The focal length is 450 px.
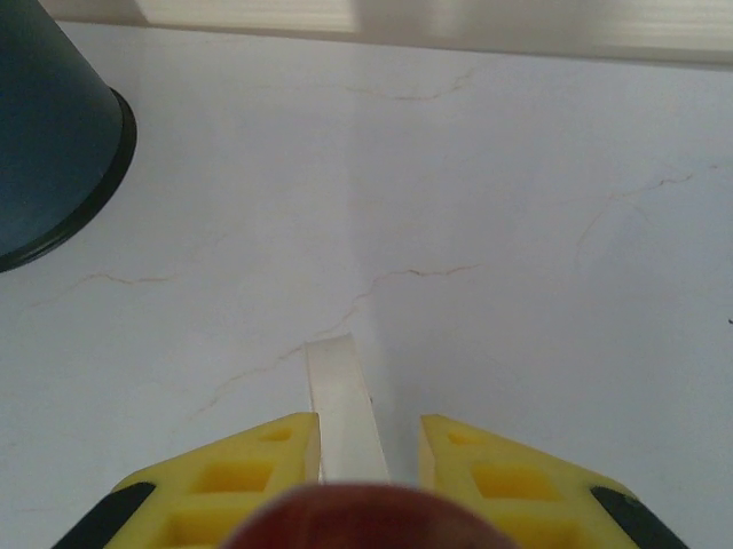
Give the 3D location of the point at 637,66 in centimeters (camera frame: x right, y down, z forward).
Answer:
(22.8, -17.4, 37.2)

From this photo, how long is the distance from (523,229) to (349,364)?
0.653 ft

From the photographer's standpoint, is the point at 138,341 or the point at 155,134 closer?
the point at 138,341

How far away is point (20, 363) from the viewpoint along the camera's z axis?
0.333 metres

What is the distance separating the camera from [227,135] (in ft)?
1.339

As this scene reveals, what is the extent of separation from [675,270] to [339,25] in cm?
37.0

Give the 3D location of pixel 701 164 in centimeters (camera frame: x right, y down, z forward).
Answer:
(24.4, -8.0, 32.2)

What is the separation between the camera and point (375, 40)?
44.5 centimetres

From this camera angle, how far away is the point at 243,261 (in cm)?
34.3

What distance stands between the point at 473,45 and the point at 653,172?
20.7 centimetres

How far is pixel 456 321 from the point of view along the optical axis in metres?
0.296

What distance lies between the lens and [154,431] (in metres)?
0.294

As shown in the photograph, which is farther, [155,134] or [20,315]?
[155,134]

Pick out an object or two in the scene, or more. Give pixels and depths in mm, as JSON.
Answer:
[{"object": "bin", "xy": [52, 127], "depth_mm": 340}]

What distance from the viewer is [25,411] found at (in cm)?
31.4

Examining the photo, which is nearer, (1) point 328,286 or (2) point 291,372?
(2) point 291,372

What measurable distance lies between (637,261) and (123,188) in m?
0.414

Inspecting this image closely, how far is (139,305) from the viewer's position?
34.0 centimetres
